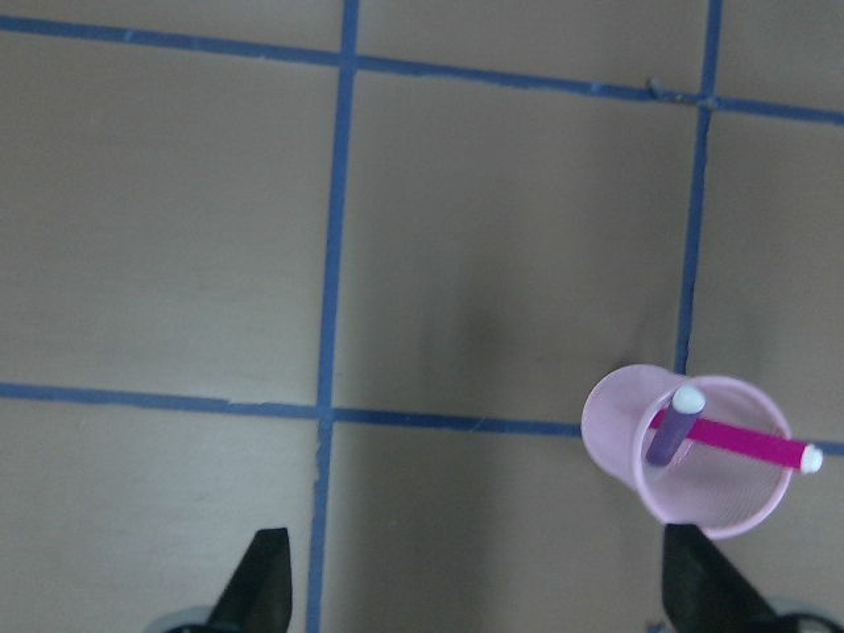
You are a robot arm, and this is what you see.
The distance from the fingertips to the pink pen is nine inches.
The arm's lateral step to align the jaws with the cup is six inches right.
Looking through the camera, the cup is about fifteen inches away.
